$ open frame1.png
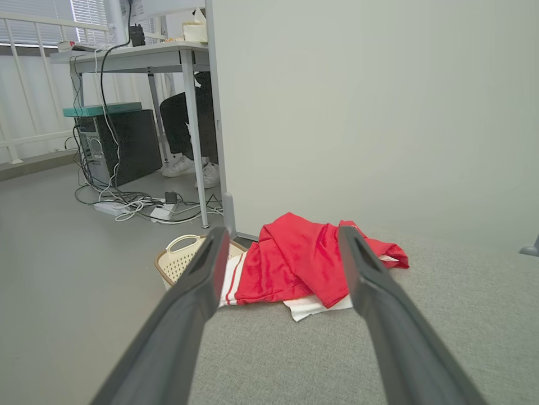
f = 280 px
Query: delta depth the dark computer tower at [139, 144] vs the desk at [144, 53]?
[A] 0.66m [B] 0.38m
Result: [A] 0.66m
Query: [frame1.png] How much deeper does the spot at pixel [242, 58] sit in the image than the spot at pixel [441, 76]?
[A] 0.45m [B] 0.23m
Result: [B] 0.23m
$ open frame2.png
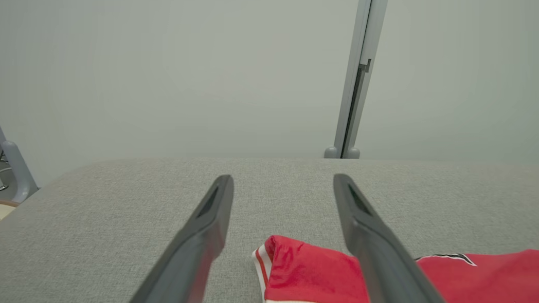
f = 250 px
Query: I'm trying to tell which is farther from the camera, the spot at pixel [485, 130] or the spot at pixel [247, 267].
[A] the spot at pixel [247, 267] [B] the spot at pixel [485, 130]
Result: [B] the spot at pixel [485, 130]
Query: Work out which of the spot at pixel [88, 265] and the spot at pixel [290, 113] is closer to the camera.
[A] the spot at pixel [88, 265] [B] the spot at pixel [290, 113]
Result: [A] the spot at pixel [88, 265]
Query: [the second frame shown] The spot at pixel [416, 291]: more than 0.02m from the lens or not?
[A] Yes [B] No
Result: [A] Yes
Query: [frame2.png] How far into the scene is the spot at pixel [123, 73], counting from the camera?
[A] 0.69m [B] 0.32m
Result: [A] 0.69m
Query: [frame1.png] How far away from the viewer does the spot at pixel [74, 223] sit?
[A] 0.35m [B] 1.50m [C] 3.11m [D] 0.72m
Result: [B] 1.50m
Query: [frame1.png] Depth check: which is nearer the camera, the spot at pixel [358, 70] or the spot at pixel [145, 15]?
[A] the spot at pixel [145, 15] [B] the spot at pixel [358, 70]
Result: [B] the spot at pixel [358, 70]
